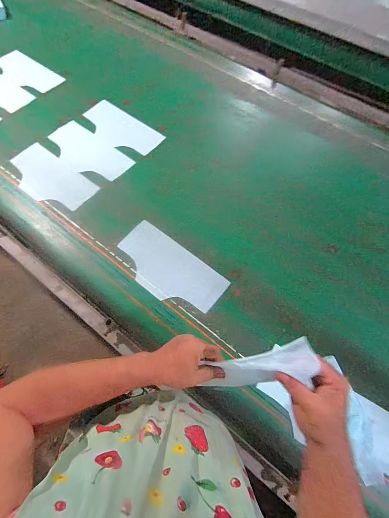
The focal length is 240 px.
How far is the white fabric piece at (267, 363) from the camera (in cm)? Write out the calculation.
Edges: (201, 361), (320, 364)
True size ~ 18.9 cm
Size in pixels = sqrt((320 - 201)**2 + (364 - 361)**2) = 119 px
Distance from the camera = focal length * true size / size in pixels = 240 * 18.9 / 119 = 38.1 cm
